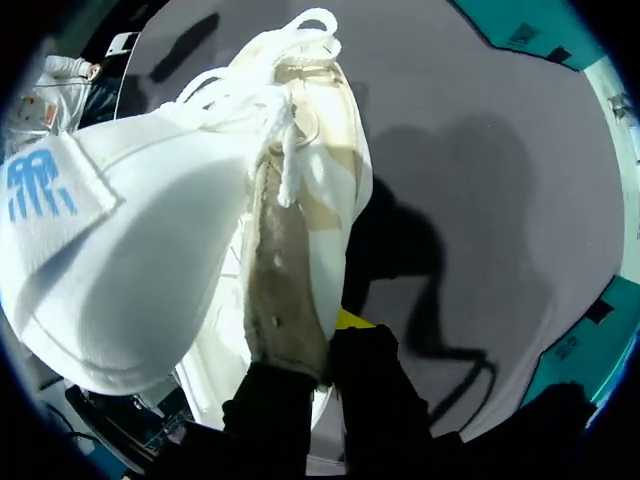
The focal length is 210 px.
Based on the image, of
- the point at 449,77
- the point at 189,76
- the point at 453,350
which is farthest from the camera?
the point at 189,76

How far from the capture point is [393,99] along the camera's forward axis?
145 millimetres

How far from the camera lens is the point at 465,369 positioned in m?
0.156

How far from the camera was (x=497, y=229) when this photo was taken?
0.457 ft

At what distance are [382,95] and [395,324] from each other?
0.197 m

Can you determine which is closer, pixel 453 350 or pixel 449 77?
pixel 449 77

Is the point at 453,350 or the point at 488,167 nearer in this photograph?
the point at 488,167

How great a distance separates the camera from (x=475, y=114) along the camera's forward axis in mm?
131

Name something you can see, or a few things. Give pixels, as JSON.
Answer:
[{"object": "tongue", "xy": [100, 231]}]

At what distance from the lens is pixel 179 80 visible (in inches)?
7.35

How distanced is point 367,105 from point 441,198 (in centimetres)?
9.6

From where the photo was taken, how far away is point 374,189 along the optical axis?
6.25 inches

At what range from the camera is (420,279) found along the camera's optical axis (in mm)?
159

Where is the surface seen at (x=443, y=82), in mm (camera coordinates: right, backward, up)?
(106, -133, 132)

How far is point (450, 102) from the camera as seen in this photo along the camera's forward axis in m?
0.135

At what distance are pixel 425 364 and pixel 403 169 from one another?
18.8 cm

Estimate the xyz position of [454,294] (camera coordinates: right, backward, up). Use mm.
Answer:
(113, -153, -56)

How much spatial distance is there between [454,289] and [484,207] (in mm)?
75
